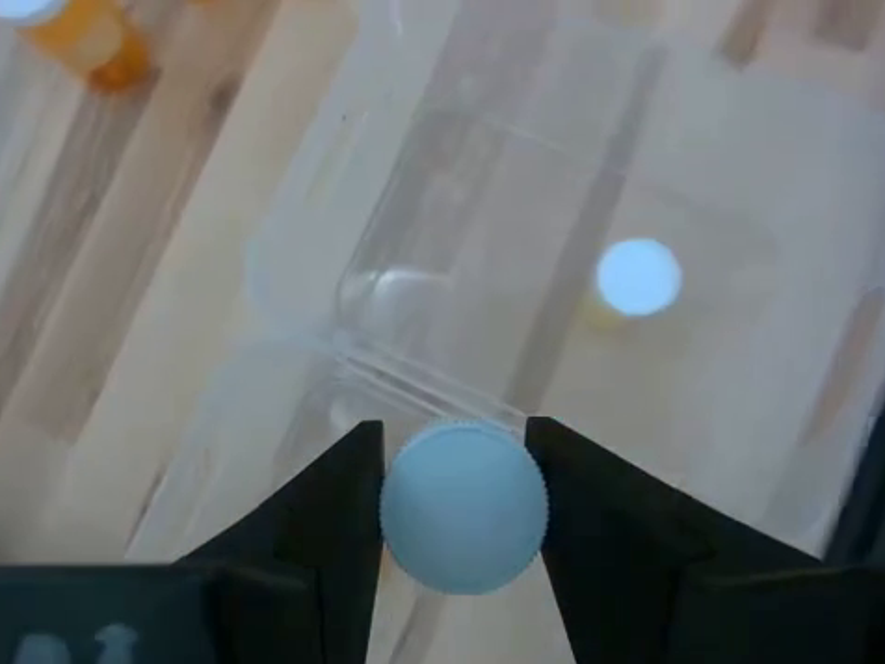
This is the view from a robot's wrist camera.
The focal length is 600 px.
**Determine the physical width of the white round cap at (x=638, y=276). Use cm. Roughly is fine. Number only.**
3

